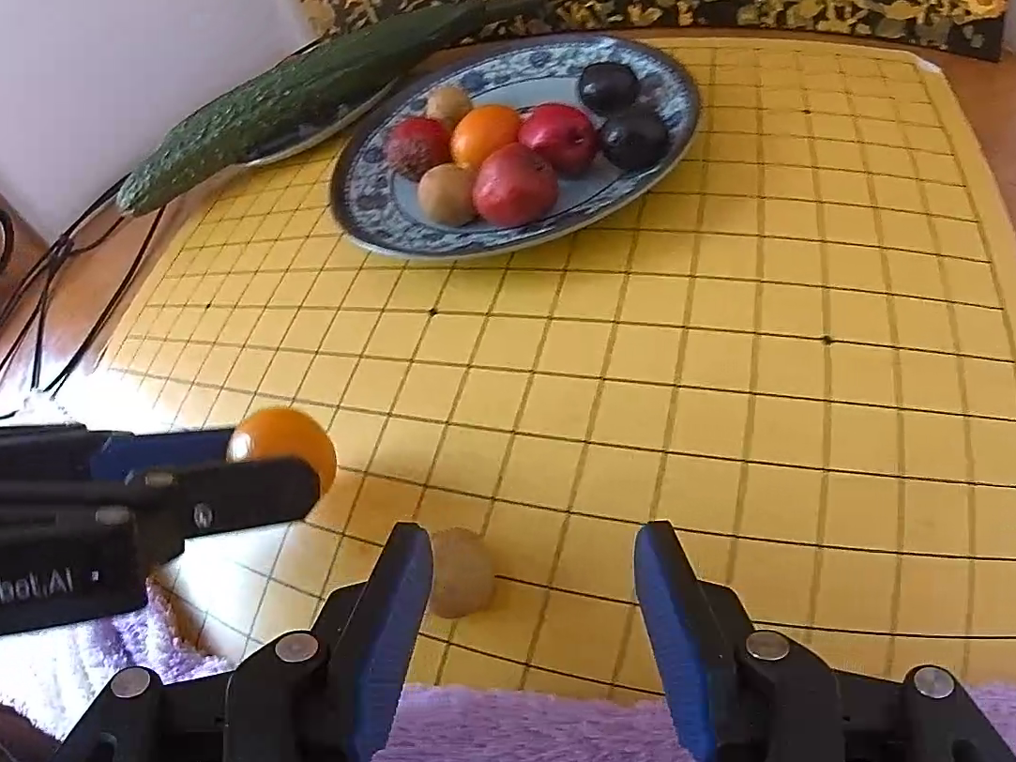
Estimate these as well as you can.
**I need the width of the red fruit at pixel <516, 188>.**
3.2 centimetres.

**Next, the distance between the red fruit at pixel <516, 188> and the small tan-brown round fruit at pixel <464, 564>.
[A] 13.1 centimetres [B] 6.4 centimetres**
[A] 13.1 centimetres

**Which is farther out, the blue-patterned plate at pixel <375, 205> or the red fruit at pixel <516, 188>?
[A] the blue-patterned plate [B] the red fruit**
[A] the blue-patterned plate

